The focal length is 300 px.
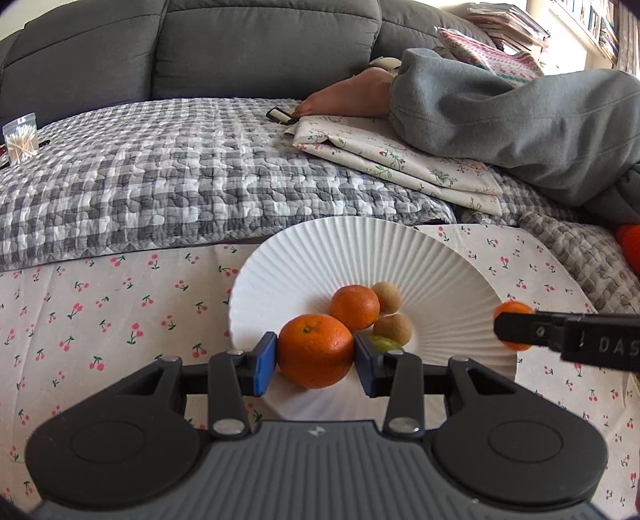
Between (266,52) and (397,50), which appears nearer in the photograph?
(266,52)

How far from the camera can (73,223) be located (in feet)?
0.780

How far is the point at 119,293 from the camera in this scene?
228 millimetres

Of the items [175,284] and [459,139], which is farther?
[459,139]

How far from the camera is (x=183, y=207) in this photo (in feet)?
0.912

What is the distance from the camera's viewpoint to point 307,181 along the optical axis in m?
0.320

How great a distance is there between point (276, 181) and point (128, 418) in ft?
0.950

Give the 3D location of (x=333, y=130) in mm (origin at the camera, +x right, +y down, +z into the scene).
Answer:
(25, -196, 391)

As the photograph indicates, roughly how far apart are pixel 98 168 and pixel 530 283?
21.07 inches

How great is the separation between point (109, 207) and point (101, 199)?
0.016 metres

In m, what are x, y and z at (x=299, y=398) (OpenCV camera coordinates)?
(-0.009, 0.072, 0.154)

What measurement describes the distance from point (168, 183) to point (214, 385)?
0.877 ft

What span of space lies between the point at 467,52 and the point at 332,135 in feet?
1.521

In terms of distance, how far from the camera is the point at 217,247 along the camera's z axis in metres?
0.280

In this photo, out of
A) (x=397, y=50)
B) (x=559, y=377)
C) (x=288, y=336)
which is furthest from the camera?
(x=397, y=50)

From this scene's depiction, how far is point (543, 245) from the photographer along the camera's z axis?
33.3 cm

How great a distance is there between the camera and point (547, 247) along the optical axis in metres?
0.339

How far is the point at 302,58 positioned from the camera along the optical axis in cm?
60.1

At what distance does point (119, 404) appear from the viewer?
2.28 inches

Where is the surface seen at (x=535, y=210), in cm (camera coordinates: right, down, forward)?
(39.4, -10.5, 42.0)

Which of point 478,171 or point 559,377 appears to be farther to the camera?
point 478,171

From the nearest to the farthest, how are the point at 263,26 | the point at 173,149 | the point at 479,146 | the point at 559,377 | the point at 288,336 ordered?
the point at 288,336 → the point at 559,377 → the point at 173,149 → the point at 479,146 → the point at 263,26

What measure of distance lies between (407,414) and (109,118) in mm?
721
